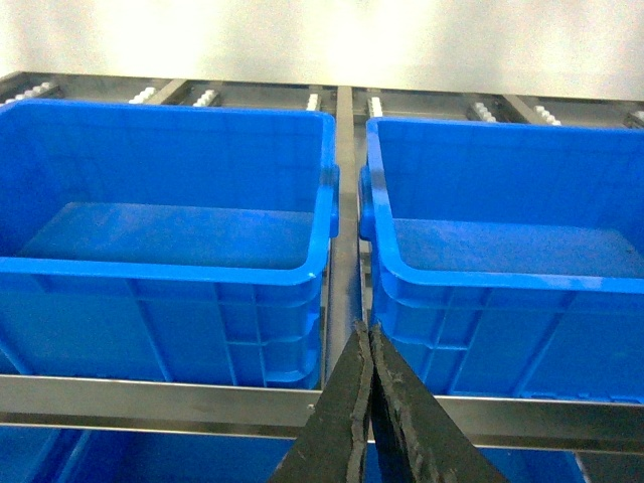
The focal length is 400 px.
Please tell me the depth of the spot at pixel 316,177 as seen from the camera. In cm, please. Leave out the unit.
57.3
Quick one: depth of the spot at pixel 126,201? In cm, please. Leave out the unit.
61.7
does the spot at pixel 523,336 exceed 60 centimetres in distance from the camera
Nope.
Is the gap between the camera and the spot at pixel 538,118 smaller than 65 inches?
Yep.
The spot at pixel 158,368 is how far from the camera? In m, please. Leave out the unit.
0.364
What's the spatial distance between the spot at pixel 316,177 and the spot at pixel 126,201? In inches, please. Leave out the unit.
11.6
